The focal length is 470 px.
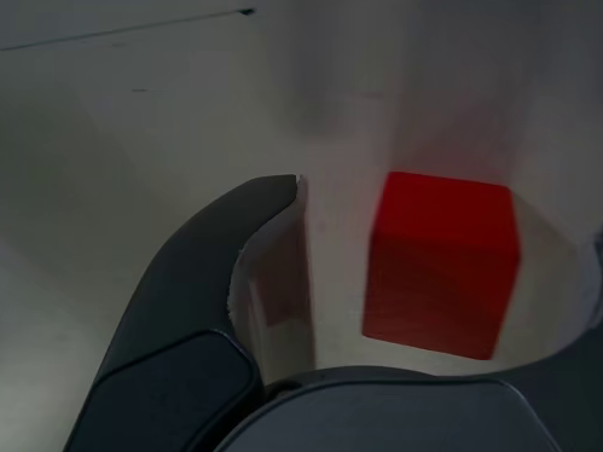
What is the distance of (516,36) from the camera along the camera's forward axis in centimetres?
13.1

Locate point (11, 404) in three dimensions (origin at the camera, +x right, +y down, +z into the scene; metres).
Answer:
(-0.210, 0.129, 0.338)

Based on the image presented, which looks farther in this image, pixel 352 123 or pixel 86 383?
pixel 86 383

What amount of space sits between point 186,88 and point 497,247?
0.12m

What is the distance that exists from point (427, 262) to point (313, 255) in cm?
7.4

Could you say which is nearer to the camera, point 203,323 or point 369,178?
point 203,323

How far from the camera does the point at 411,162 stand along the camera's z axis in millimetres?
159

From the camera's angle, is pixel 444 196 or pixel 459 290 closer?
pixel 459 290

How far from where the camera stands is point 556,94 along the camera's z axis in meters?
0.14

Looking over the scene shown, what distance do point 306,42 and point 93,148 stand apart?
0.10 meters

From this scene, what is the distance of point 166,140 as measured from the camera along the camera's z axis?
18.1 centimetres

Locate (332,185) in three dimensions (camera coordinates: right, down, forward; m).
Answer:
(0.011, -0.015, 0.172)

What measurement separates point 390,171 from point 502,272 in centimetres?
5.8

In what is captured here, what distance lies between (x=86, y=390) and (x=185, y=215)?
0.563ft

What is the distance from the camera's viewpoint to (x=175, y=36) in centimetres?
15.8

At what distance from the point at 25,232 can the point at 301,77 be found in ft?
0.55

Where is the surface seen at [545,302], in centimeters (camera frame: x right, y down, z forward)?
(9.1, 2.8, 17.4)

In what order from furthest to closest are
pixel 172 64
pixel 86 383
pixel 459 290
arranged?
pixel 86 383
pixel 172 64
pixel 459 290

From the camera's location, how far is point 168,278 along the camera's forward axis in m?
0.08

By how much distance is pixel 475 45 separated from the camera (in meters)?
0.14

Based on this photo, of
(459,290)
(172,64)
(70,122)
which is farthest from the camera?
(70,122)

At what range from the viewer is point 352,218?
17.6 cm

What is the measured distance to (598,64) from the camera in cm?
12.9
